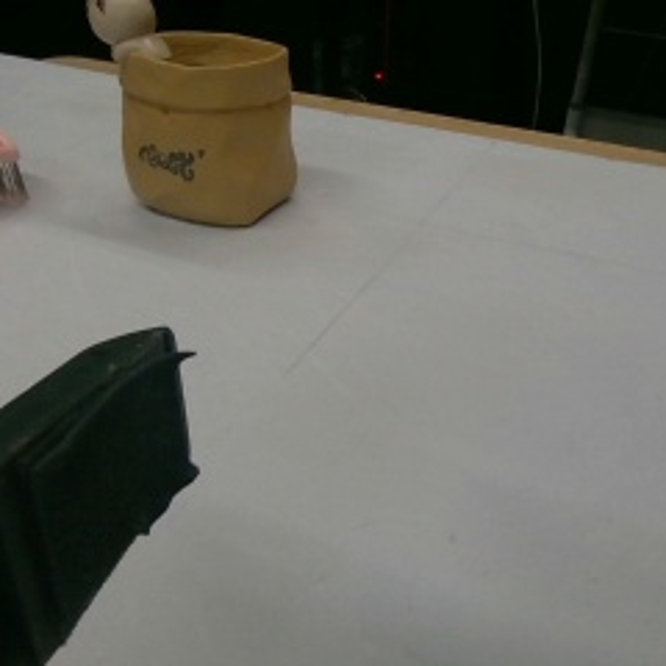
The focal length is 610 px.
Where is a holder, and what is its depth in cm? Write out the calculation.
Location: (209, 126)
Edges: (124, 116), (290, 105)
Apparent span = sqrt((290 - 124)^2 + (116 - 105)^2) = 166 px
Physical span: about 7.7 cm
Depth = focal length * physical span / apparent span = 610 * 7.7 / 166 = 28.3 cm
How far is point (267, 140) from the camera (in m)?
0.288
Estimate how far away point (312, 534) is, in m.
0.160
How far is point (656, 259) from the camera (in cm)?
29.3
